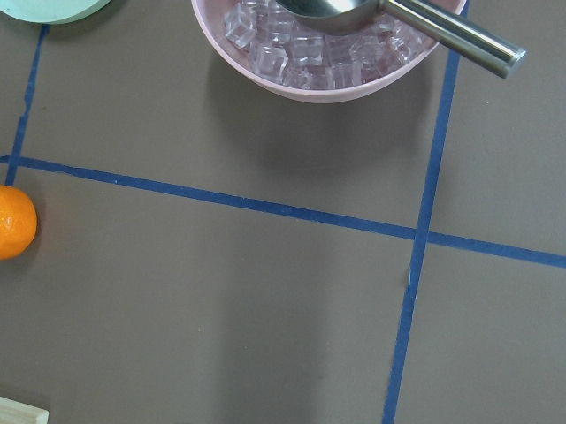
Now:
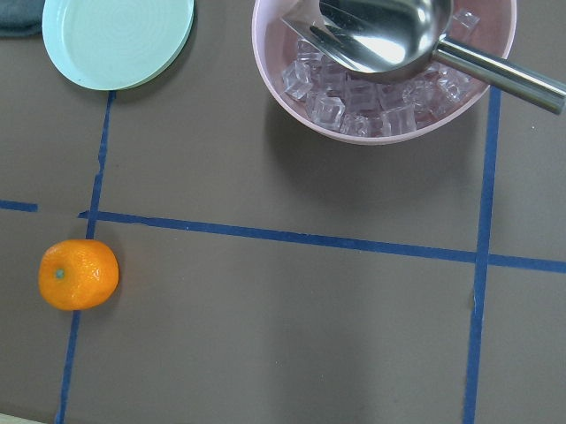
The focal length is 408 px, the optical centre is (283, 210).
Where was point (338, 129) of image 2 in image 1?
[280, 83]
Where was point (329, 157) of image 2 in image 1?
[273, 117]
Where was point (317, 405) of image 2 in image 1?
[238, 377]
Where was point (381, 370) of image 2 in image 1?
[307, 345]
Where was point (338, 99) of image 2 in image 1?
[282, 50]
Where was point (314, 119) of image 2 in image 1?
[255, 70]
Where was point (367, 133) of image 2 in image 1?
[310, 88]
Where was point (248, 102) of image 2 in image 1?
[193, 49]
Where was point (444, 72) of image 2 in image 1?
[397, 31]
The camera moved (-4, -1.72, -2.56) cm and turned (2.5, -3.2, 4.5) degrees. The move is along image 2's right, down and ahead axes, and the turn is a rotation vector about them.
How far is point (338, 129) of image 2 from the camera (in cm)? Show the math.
In image 1: (280, 83)
Lens distortion: small
Without the rotation = (280, 83) rotated by (-2.5, 3.2, -4.5) degrees = (294, 102)
Parallax in x = 294 - 338 = -44 px
Pixels from centre = 294 - 283 = 11 px
Depth = (focal length × move right - pixels from centre × move ahead) / parallax = (408 × (-4) - 11 × (-2.56)) / (-44) = (-1632 - (-28.16)) / (-44) = -1603.84 / (-44) = 36.5 cm
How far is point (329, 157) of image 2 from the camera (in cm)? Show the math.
In image 1: (273, 117)
Lens distortion: small
Without the rotation = (273, 117) rotated by (-2.5, 3.2, -4.5) degrees = (289, 136)
Parallax in x = 289 - 329 = -40 px
Pixels from centre = 289 - 283 = 6 px
Depth = (focal length × move right - pixels from centre × move ahead) / parallax = (408 × (-4) - 6 × (-2.56)) / (-40) = (-1632 - (-15.36)) / (-40) = -1616.64 / (-40) = 40.4 cm
